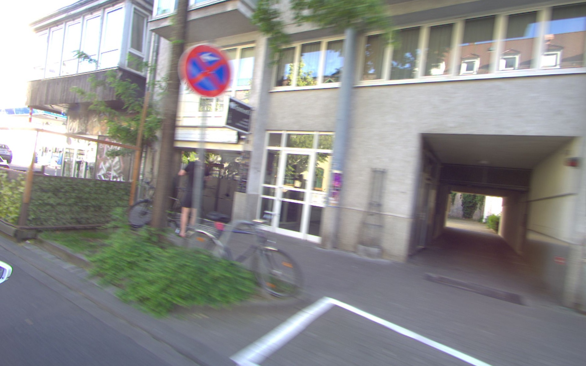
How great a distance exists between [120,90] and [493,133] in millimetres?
10335

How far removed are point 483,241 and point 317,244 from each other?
1074cm

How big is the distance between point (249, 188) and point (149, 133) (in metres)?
3.66

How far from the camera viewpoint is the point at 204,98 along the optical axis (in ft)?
11.4

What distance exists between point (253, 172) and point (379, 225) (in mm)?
3876

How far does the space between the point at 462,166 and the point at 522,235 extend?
2888mm

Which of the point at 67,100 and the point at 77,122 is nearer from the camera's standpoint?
the point at 67,100

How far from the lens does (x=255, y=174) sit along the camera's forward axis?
898 cm

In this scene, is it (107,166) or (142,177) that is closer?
(142,177)

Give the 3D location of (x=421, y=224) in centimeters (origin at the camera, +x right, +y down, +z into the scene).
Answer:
(344, 85, 816)

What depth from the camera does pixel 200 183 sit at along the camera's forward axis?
6.95 meters

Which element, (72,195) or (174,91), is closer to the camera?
(174,91)

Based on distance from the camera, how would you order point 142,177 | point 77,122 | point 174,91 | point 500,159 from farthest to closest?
1. point 77,122
2. point 142,177
3. point 500,159
4. point 174,91

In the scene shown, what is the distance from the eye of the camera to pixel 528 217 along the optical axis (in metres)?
9.81

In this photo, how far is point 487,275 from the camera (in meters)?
6.70

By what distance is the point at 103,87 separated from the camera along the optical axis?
413 inches

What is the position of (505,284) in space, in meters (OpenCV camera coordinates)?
(4.27, 1.82, 6.09)

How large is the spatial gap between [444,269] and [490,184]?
533 centimetres

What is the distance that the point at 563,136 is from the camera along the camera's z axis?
18.4 ft

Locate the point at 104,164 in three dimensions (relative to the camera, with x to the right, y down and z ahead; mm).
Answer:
(-7837, -1067, 12464)

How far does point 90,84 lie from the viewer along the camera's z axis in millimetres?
11420

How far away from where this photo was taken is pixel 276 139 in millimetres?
9886

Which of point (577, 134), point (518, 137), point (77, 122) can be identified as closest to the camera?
point (577, 134)
